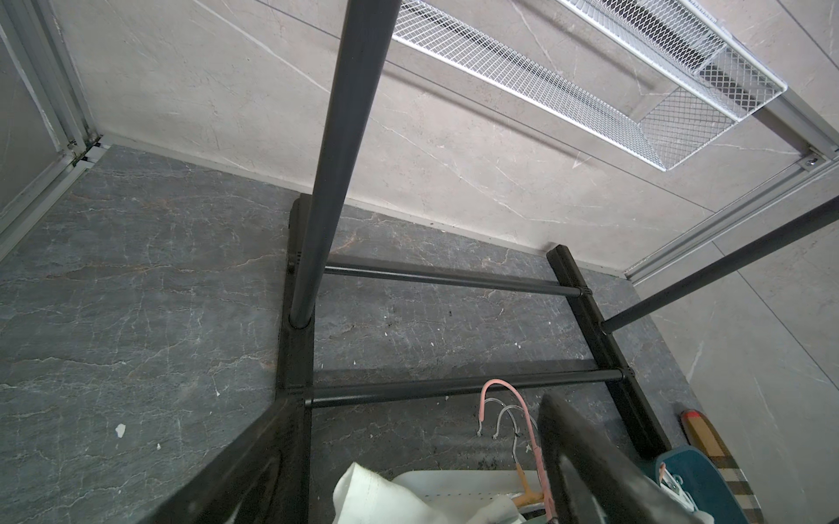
(1) how do i move the hand so it points straight at the white garment @ column 371, row 501, left/right and up/down
Solution: left 33 mm, then down 149 mm
(2) Approach-axis distance from fingertips to the white garment @ column 371, row 501, please.
Solution: around 46 mm
